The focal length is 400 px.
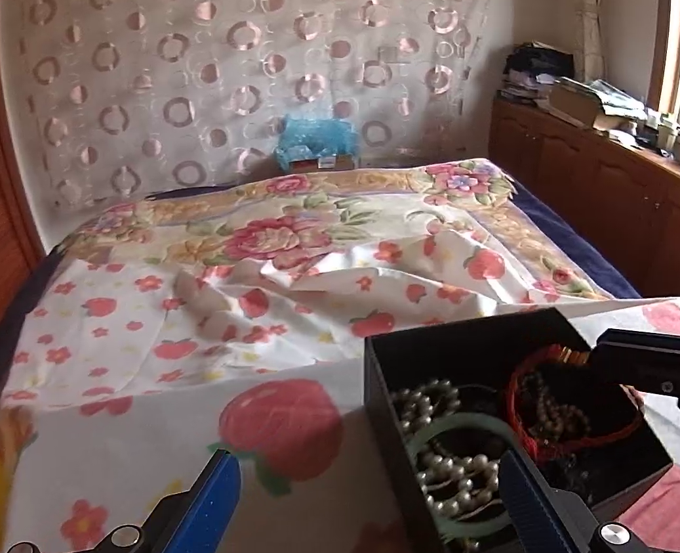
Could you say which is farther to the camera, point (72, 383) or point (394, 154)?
point (394, 154)

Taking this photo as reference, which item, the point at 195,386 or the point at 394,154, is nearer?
the point at 195,386

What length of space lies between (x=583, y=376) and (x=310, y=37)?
1.901 metres

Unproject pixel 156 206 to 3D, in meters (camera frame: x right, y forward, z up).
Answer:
(-0.574, 1.169, 0.237)

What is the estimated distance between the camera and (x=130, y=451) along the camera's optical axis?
21.2 cm

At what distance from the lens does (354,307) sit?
2.430 feet

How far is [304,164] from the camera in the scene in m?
1.785

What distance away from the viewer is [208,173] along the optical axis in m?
1.874

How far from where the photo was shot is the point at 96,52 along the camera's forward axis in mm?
1391

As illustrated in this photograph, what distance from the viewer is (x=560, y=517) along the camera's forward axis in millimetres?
66

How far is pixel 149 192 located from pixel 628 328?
2.012 meters

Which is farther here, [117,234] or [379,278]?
[117,234]

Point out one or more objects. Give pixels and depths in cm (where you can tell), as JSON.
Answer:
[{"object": "red cord bracelet", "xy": [559, 400]}, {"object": "black box", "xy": [477, 333], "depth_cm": 22.2}]

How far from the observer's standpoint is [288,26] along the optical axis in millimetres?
1600

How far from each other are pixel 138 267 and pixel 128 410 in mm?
751

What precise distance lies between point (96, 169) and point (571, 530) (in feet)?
6.984

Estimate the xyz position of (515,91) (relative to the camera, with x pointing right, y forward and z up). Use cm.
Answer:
(89.5, 185.1, 102.5)

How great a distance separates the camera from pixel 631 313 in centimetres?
31.1
